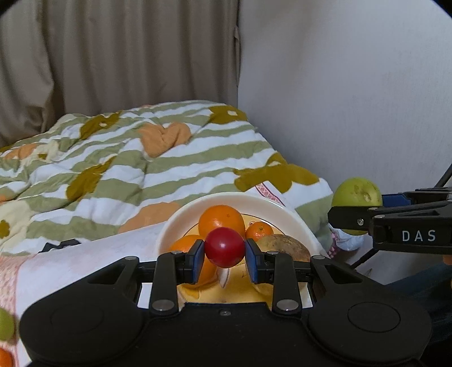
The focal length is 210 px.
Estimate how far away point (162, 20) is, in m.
0.824
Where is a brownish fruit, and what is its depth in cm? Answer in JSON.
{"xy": [285, 246], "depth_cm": 21.0}
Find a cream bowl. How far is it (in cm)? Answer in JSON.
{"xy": [285, 210], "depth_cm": 29.1}
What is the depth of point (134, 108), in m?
1.056
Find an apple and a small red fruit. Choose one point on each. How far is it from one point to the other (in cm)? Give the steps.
Apple: pixel (356, 194), depth ≈ 15.2 cm
Small red fruit: pixel (224, 247), depth ≈ 14.1 cm
Difference in the image plane ≈ 11.6 cm
Depth difference = 15.2 − 14.1 = 1.1 cm
Straight-line distance = √(difference in the image plane² + depth difference²) = √(11.6² + 1.1²) = 11.7 cm
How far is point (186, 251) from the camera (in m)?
0.214
